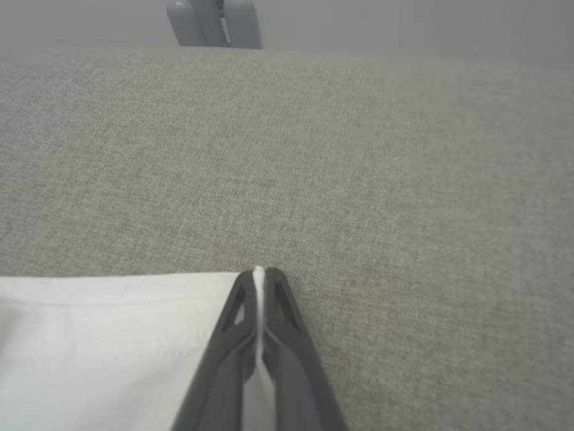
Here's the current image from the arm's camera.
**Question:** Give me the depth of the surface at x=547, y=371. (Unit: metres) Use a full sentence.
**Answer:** The surface at x=547, y=371 appears at a camera distance of 0.074 metres.

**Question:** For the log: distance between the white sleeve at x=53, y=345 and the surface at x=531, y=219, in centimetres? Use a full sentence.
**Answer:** The estimated distance from the surface at x=531, y=219 to the white sleeve at x=53, y=345 is 14.0 centimetres.

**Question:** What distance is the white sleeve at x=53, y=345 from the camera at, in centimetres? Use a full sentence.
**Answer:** Seen from the camera, the white sleeve at x=53, y=345 lies at a depth of 8.8 centimetres.

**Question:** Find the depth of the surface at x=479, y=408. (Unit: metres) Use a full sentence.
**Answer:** The z-distance from the camera to the surface at x=479, y=408 is 0.071 metres.

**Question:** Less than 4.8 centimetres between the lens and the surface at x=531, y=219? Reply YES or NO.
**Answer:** NO

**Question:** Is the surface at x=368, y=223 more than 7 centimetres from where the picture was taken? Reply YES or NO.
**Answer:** YES

